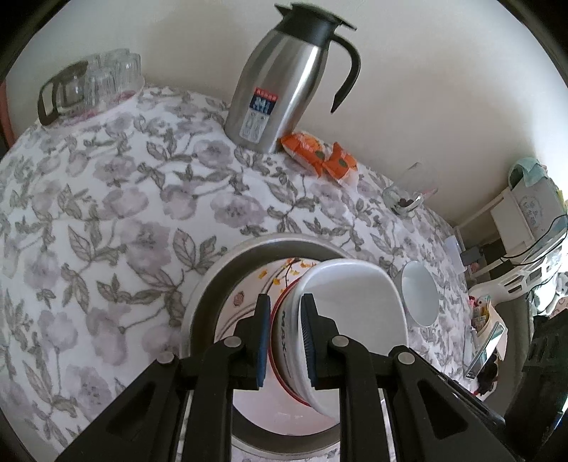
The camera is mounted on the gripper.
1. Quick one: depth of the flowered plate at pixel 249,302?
0.197m.
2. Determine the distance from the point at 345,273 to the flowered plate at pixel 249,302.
0.094m.
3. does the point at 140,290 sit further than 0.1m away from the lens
Yes.
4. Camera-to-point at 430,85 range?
0.308m.
